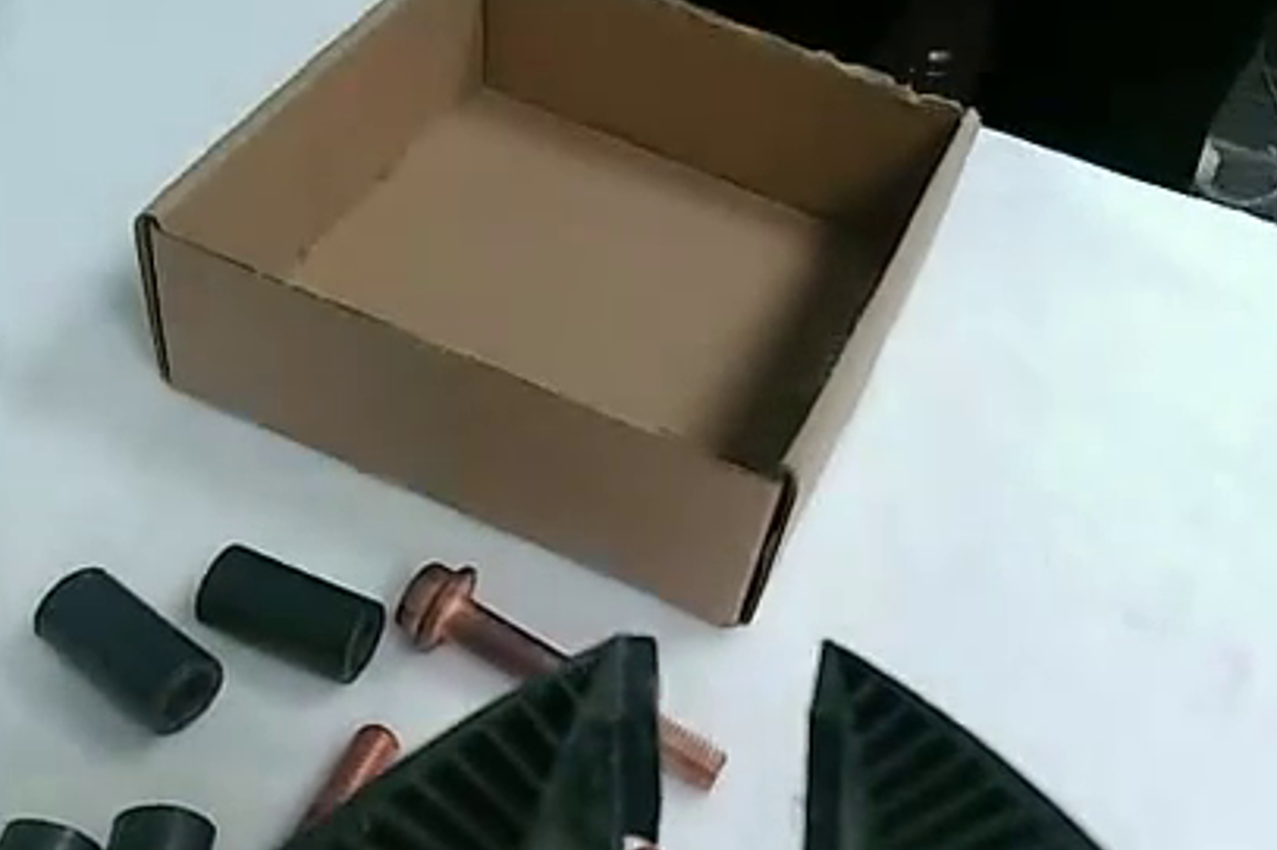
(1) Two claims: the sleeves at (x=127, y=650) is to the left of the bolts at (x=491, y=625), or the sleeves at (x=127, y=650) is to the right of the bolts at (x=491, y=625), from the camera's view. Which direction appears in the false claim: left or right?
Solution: right
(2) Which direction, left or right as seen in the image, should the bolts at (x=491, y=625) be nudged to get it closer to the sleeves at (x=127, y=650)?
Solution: left
